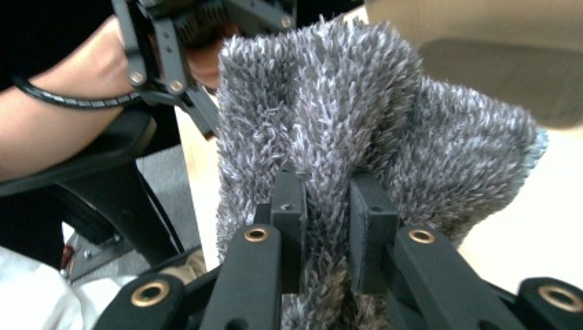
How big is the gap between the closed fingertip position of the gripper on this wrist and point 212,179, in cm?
25.1

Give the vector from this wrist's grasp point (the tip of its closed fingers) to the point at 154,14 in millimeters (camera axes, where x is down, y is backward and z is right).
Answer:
(-93, -58, -87)

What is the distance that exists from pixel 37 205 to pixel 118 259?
0.374 metres

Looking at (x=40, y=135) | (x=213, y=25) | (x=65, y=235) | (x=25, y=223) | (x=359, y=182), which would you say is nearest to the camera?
(x=359, y=182)

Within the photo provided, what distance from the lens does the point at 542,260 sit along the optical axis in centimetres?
18.6

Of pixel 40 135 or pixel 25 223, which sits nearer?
pixel 40 135

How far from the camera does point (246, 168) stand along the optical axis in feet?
0.292

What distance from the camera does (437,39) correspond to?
285mm

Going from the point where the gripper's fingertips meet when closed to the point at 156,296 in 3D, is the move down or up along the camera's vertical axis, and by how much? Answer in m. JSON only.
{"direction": "down", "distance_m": 0.018}

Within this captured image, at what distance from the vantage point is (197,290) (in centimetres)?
6.5

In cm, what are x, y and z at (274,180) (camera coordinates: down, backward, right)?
(0.5, -9.0, -0.5)

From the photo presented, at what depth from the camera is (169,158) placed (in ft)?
5.419

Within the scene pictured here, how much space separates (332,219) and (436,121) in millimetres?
43

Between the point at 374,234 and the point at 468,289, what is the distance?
0.074 feet

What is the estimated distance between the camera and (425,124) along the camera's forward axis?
0.294ft

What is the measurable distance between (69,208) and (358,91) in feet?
4.732

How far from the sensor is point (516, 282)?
0.182 m

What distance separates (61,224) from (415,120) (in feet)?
4.780

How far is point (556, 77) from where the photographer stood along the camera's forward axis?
0.234 m

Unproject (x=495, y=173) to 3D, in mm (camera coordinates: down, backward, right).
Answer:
(3, -85, 59)

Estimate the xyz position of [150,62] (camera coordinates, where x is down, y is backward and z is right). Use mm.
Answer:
(-59, -172, -81)

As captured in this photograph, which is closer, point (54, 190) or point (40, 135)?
point (40, 135)

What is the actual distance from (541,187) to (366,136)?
21.5cm

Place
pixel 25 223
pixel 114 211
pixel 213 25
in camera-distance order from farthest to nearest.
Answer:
pixel 25 223 > pixel 114 211 > pixel 213 25

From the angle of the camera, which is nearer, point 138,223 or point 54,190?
point 138,223

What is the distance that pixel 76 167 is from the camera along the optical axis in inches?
13.99

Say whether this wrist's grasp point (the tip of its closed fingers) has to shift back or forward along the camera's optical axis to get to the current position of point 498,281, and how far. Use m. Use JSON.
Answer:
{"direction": "forward", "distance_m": 0.073}
